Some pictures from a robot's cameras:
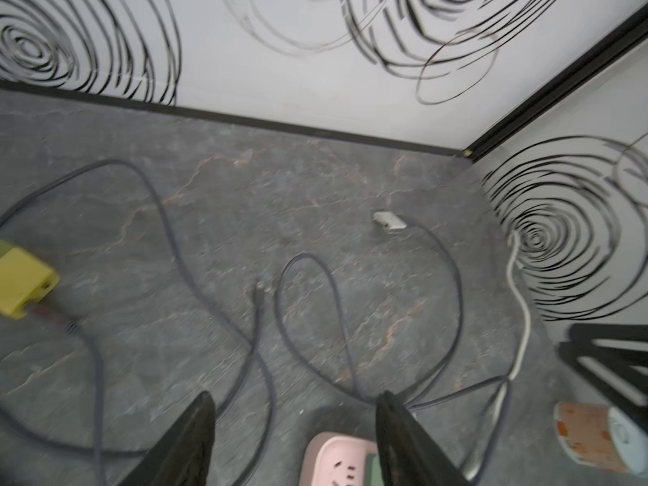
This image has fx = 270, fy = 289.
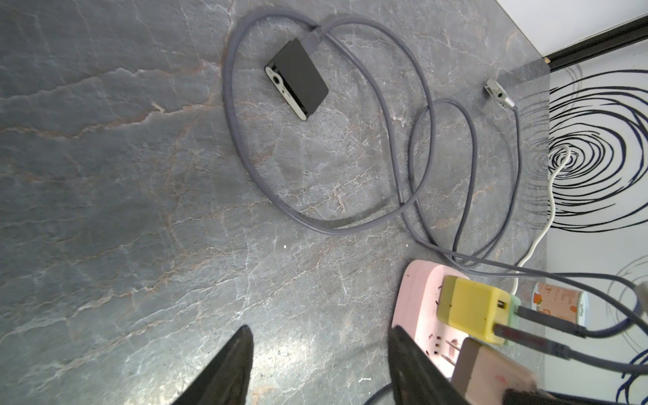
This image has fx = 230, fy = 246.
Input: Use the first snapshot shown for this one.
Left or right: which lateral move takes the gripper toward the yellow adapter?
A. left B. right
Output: A.
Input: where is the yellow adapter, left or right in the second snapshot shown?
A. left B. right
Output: B.
